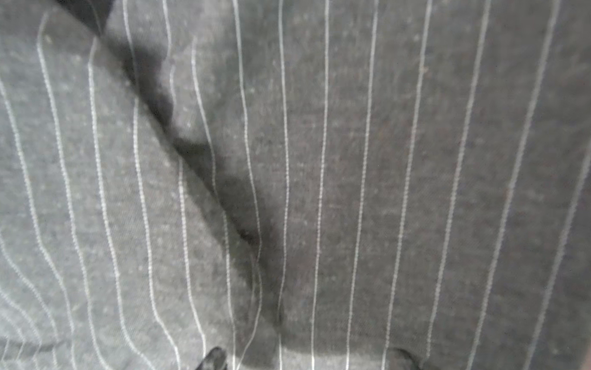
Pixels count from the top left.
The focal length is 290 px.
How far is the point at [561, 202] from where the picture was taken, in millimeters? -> About 71mm
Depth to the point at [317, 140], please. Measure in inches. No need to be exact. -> About 3in
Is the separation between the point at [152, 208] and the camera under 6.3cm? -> No
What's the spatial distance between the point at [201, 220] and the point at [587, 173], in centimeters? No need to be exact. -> About 10cm
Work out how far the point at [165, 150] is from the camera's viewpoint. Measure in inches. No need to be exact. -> About 4in
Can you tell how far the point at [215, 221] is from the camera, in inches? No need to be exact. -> About 4in
